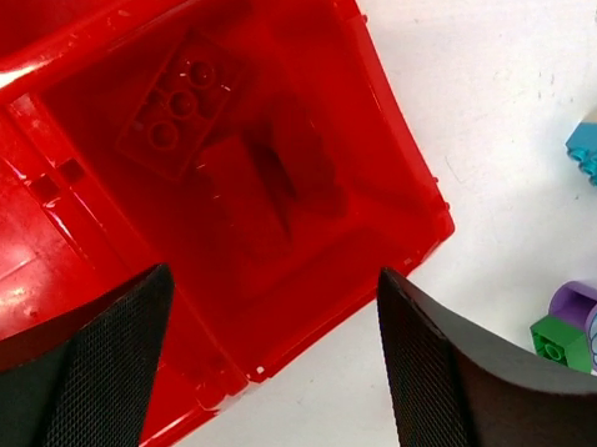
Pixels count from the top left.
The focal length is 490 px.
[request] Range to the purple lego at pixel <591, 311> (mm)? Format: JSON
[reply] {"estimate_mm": 334}
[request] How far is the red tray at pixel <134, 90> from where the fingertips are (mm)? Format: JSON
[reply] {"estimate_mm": 113}
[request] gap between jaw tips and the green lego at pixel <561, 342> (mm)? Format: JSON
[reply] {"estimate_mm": 279}
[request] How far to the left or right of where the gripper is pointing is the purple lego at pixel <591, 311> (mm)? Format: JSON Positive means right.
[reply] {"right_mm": 212}
